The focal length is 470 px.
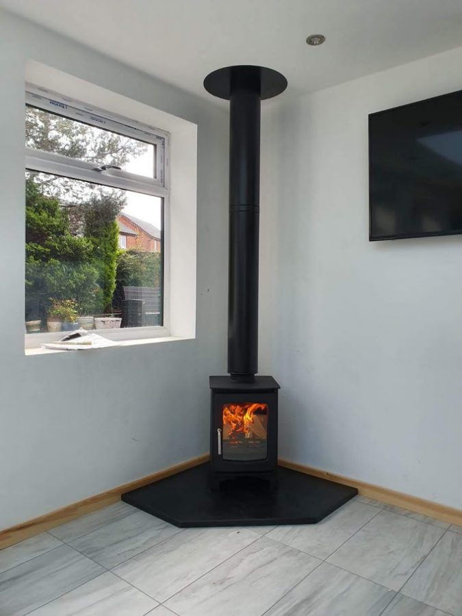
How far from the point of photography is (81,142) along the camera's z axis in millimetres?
2664

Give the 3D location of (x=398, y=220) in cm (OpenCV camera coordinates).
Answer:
(89, -47, 250)

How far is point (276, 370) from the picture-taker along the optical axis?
10.4 feet

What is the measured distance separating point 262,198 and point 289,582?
7.53 feet

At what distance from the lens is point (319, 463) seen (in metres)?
2.94

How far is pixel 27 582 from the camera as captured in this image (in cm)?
186

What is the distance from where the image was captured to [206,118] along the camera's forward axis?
3.10 m

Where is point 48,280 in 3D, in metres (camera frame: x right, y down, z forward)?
(-0.97, -0.15, 2.51)

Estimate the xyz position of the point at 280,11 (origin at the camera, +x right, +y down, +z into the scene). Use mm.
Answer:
(220, -1320, 2098)

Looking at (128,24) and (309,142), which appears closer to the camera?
(128,24)

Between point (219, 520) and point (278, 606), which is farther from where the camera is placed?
point (219, 520)

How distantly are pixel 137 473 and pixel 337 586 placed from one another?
1315 millimetres

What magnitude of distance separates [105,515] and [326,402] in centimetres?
142

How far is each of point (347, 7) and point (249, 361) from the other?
180 cm

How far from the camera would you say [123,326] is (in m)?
2.91

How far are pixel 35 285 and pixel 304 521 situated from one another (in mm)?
1826

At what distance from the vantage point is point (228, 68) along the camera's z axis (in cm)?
256

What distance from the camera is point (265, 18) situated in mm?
2148

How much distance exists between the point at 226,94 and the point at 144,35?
68 cm

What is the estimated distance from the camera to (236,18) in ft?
7.05

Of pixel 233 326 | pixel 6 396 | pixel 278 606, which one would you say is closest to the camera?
pixel 278 606

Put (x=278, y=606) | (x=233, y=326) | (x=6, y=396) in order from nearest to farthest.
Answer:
(x=278, y=606) < (x=6, y=396) < (x=233, y=326)

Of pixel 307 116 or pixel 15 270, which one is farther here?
pixel 307 116
